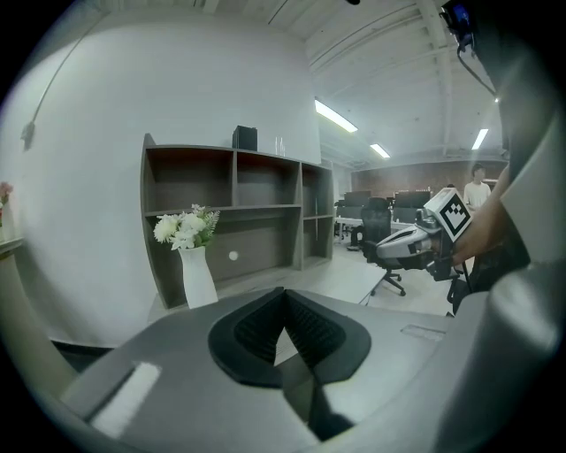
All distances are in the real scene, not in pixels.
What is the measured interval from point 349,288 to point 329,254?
0.362 m

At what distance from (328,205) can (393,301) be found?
1460 millimetres

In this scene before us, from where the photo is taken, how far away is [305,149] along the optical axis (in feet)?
2.673

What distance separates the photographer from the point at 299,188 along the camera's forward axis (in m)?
0.637

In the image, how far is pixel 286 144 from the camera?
28.90 inches

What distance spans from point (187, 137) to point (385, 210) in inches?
89.29

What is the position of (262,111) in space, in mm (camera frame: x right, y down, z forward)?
(-116, -649, 624)

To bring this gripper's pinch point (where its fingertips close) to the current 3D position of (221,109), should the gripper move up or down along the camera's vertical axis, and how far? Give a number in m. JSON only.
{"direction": "up", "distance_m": 0.636}

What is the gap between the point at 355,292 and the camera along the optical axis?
1.544 feet

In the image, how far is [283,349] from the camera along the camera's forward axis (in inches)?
10.45

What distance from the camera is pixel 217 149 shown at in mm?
408

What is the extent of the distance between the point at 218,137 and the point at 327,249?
90.0 cm

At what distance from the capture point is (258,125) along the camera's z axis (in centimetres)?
62.6

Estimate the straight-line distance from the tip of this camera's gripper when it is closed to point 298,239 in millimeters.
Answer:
581

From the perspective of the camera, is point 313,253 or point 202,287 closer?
point 202,287

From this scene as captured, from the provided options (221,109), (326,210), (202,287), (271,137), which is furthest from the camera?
(326,210)

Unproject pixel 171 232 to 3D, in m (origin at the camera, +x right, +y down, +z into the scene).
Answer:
(-0.280, 0.018, 0.279)

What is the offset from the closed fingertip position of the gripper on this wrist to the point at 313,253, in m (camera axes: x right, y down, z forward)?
(0.215, 0.152, 0.822)

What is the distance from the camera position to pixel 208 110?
18.78 inches

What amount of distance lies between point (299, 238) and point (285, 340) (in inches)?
18.11

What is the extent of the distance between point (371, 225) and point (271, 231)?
1.592 m

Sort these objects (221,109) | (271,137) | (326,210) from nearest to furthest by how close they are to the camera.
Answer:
(221,109) < (271,137) < (326,210)

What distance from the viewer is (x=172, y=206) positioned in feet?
1.456

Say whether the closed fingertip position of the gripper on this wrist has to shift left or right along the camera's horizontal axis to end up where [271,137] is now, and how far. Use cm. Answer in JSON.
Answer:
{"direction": "left", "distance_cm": 6.8}

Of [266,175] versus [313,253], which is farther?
[313,253]

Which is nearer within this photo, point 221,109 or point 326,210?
point 221,109

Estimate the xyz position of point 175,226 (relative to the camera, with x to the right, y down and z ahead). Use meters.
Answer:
(-0.274, 0.005, 0.288)
